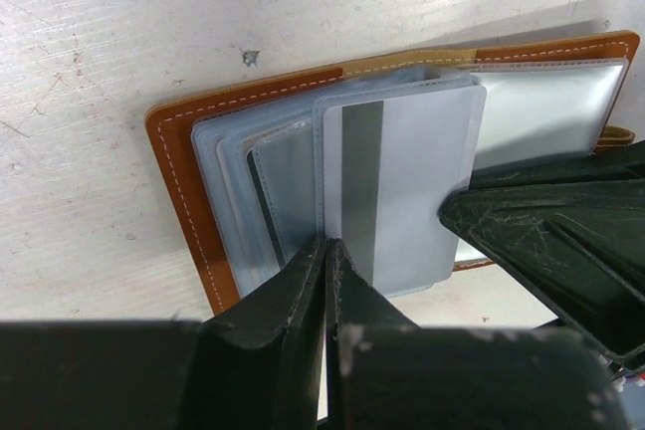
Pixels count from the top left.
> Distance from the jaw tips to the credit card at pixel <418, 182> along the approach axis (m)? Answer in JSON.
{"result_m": 0.017}
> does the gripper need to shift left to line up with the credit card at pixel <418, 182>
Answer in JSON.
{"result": false}
